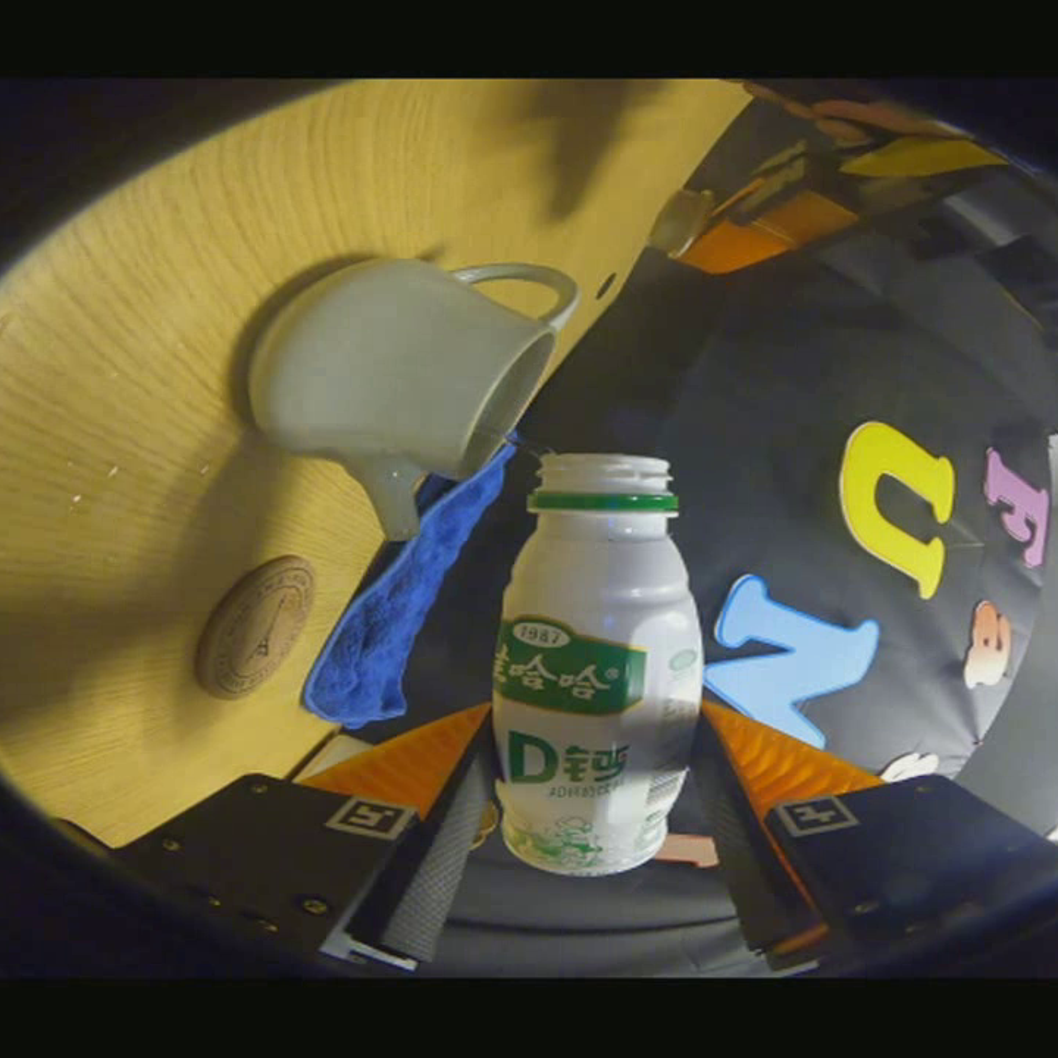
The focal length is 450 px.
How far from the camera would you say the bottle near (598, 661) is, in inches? approximately 4.0 in
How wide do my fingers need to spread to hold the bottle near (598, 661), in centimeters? approximately 5.5 cm
